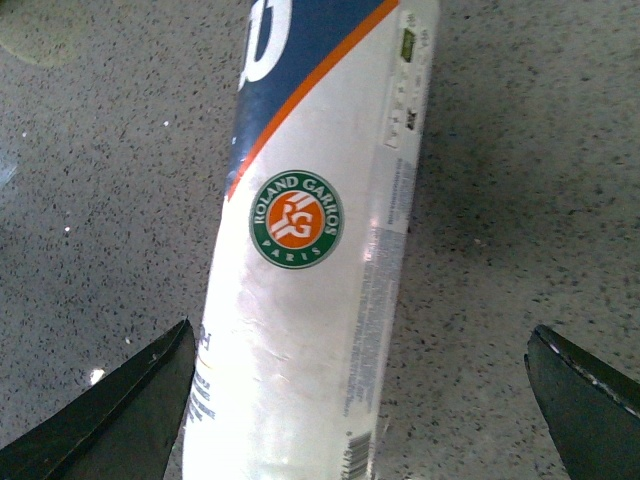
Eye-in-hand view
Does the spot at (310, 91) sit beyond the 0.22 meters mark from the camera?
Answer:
no
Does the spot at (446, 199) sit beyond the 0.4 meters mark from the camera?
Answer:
no
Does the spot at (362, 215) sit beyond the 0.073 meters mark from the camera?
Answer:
yes
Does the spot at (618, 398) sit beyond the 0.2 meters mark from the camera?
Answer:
no
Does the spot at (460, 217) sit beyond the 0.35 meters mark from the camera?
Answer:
no
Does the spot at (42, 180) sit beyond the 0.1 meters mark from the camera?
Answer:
yes
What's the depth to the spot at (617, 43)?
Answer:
~0.17 meters
